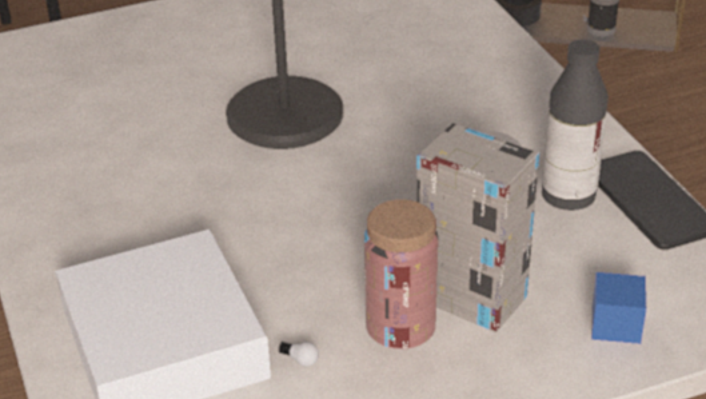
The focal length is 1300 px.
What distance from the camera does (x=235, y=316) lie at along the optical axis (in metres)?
1.159

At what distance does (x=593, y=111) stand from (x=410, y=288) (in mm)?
282

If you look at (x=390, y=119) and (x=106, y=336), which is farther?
(x=390, y=119)

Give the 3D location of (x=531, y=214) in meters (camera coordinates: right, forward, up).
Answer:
(0.161, 1.184, -0.013)

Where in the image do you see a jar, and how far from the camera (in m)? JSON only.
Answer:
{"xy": [401, 274], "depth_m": 1.134}

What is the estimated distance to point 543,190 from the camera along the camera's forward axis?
136.6 cm

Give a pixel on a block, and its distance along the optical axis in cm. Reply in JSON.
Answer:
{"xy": [618, 307], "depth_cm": 117.5}

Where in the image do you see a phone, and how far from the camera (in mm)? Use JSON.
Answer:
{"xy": [654, 200], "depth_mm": 1352}

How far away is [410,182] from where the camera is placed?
1.400 m

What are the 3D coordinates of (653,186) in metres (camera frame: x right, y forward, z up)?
(0.313, 1.372, 0.014)

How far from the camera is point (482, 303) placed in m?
1.201

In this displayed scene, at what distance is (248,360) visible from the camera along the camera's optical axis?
1.146m

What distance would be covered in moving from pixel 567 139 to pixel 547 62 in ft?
0.992

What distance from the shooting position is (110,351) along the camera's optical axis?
1127 millimetres

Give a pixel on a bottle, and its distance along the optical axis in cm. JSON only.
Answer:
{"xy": [575, 131], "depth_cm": 129.5}

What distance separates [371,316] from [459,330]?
90 millimetres

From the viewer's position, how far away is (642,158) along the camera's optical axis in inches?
55.57

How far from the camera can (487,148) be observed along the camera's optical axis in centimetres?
115.3

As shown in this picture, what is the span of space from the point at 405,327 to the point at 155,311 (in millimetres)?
226
